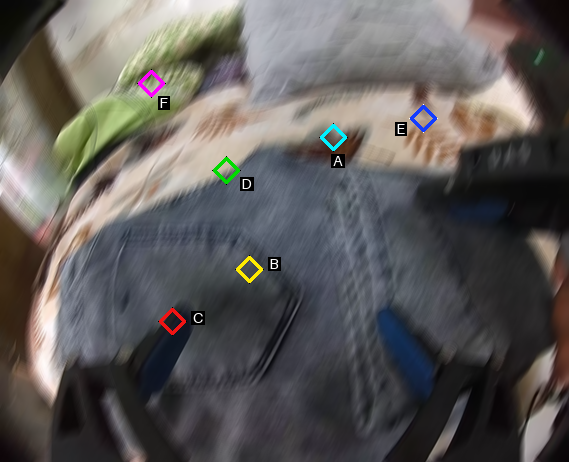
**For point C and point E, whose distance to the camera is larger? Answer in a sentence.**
I'd go with point E.

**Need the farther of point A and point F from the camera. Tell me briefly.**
Point F.

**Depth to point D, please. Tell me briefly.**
247 mm, roughly.

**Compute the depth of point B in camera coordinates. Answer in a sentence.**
It's about 139 mm away.

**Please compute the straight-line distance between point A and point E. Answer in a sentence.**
My estimate is 176 mm.

